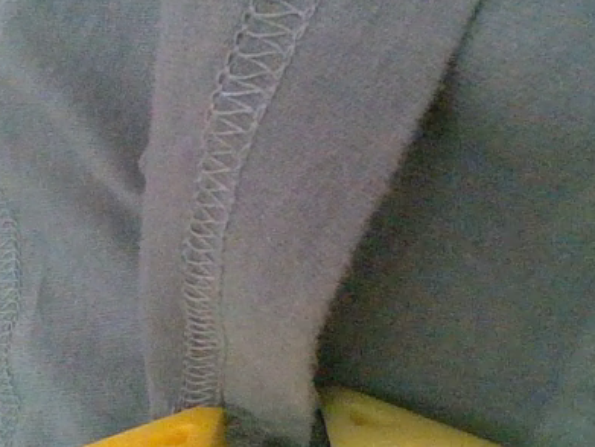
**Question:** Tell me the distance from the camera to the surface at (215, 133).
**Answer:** roughly 0.071 meters

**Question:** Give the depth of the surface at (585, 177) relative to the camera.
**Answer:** roughly 0.072 meters

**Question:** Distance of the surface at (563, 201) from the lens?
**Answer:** roughly 0.075 meters

